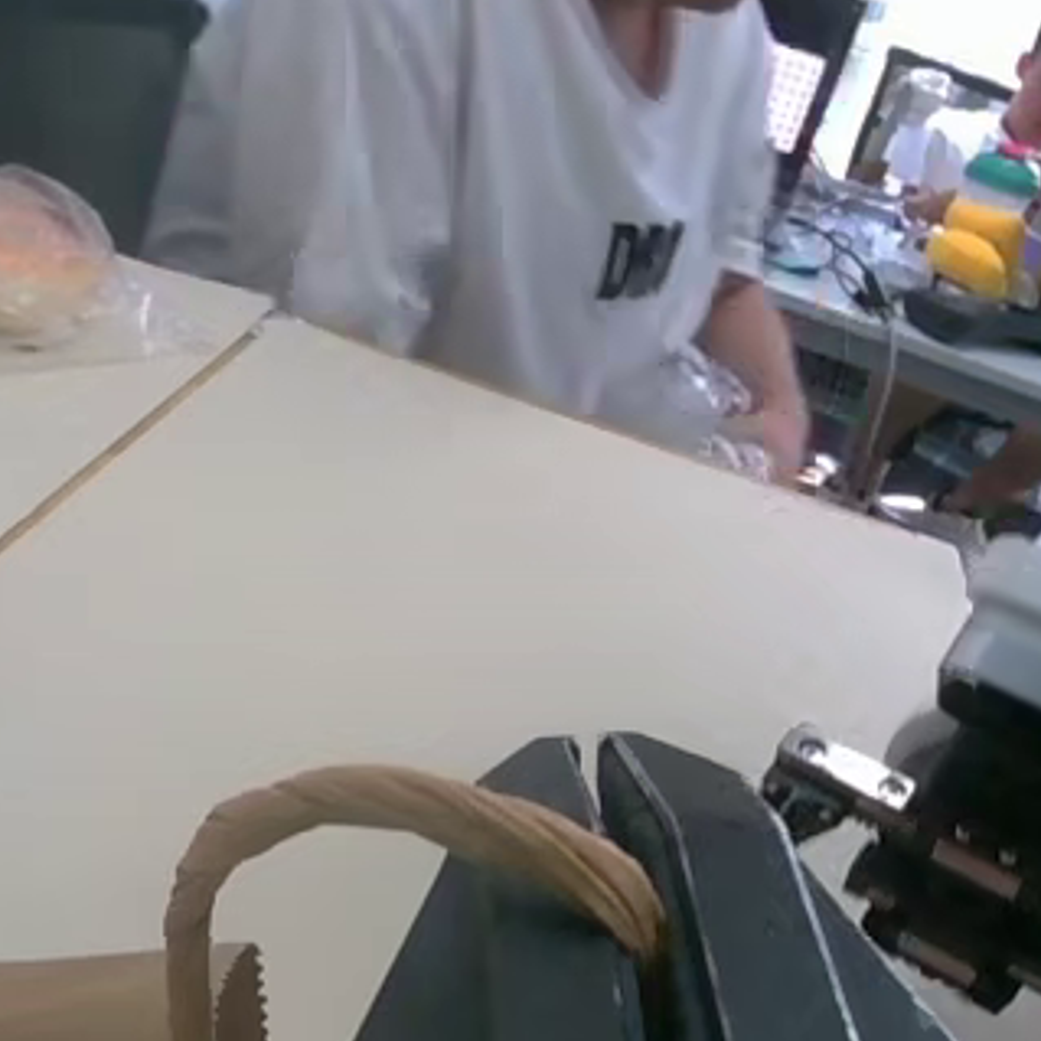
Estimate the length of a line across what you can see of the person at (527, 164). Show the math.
True size ≈ 43.4 cm
Edge pixels: (172, 137), (771, 184)
Size in the image = √((771 − 172)² + (184 − 137)²) = 601 px
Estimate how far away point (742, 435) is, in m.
0.98
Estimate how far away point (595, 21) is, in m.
0.80
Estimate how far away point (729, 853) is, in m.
0.07
